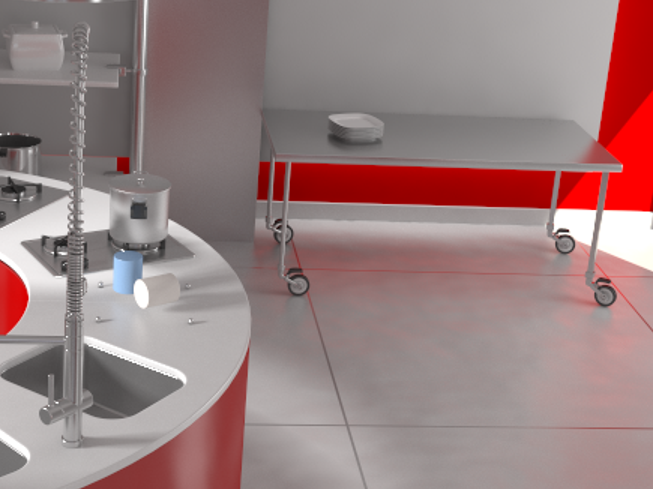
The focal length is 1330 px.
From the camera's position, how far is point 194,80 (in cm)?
625

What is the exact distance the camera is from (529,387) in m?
5.35

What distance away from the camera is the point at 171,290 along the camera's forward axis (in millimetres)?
3587

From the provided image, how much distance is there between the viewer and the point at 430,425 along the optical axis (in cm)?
499

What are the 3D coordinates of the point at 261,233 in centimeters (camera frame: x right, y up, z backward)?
(-33, 6, -672)

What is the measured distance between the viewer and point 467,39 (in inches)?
253

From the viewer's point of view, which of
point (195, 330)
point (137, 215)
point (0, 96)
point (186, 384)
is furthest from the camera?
point (0, 96)

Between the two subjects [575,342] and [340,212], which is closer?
[575,342]

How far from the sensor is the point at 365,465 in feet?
15.4

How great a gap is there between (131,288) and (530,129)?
3178 mm

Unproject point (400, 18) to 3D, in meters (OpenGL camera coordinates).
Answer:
(0.35, 1.08, -6.35)

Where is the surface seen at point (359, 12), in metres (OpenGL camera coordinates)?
(0.16, 1.10, -6.31)

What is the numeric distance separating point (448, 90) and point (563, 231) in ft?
3.07

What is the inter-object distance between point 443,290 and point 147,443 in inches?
133

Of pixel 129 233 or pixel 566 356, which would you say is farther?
pixel 566 356

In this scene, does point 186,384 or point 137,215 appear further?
point 137,215

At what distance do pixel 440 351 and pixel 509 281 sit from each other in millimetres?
923

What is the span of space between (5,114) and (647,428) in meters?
3.25

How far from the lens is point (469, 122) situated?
6.42m

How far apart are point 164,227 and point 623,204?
3817mm

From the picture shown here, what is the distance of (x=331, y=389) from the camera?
205 inches

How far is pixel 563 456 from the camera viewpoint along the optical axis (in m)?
4.86

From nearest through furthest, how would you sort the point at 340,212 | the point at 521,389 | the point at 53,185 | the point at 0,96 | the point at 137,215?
the point at 137,215 < the point at 53,185 < the point at 521,389 < the point at 0,96 < the point at 340,212
